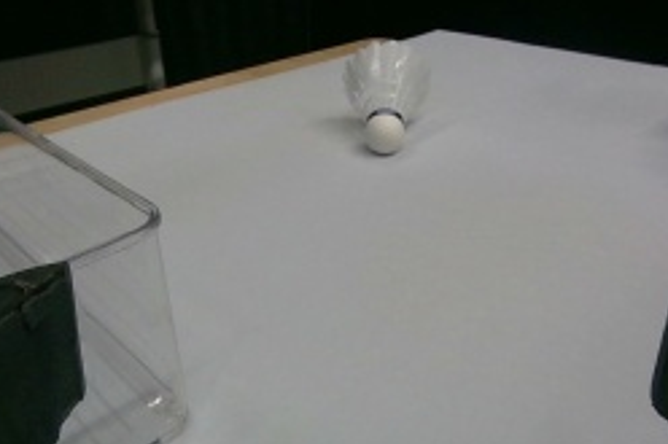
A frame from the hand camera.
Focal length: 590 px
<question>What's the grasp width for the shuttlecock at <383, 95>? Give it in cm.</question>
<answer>I'd say 6.1 cm.</answer>
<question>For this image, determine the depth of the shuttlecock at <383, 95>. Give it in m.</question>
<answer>Maybe 0.395 m.</answer>
